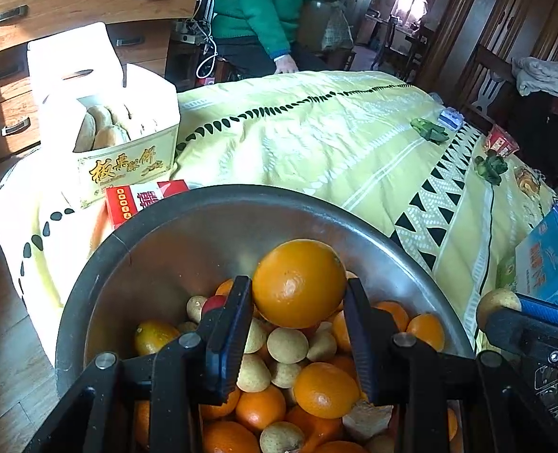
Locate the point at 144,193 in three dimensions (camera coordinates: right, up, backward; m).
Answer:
(-0.129, 0.030, -0.258)

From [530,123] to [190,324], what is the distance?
5.636ft

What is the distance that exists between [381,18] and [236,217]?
211.89 inches

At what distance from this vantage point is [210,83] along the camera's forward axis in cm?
112.6

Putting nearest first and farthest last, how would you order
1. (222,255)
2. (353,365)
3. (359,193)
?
(353,365) < (222,255) < (359,193)

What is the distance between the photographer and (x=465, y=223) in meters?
0.448

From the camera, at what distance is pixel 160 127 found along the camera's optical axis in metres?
0.301

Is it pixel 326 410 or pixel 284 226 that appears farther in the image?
pixel 284 226

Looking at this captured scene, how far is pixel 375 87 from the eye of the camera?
0.848 meters

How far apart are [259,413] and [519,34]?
7.392 ft

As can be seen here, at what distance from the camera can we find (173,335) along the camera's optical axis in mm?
163

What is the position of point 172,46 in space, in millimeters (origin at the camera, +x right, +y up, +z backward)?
(-454, 727, -990)

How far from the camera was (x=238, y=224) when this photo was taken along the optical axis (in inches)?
8.94

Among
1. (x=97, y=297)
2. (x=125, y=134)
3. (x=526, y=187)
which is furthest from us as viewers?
(x=526, y=187)

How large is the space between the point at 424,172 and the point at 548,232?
0.939 ft

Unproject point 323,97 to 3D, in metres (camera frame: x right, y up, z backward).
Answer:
(0.101, 0.300, -0.633)

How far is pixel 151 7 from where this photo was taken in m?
0.614

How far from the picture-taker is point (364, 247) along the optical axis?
25.9 centimetres

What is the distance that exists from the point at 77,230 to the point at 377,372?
271 millimetres

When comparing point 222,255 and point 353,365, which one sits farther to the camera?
point 222,255

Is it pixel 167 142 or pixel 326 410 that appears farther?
pixel 167 142

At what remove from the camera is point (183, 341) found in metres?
0.076

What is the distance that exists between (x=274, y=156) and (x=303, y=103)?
227 millimetres
